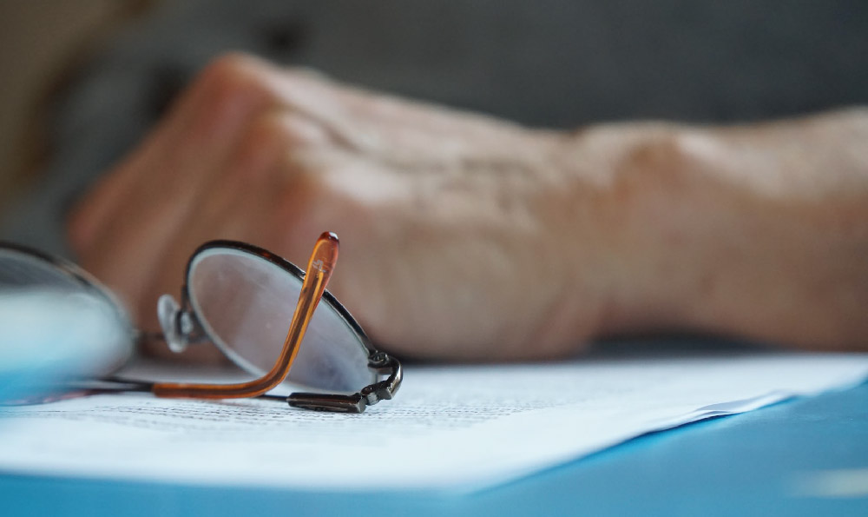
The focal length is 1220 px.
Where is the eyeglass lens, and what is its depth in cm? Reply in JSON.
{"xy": [266, 316], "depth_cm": 25.8}
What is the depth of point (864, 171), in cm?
30.6
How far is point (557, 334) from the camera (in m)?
0.320
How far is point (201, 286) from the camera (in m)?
0.268
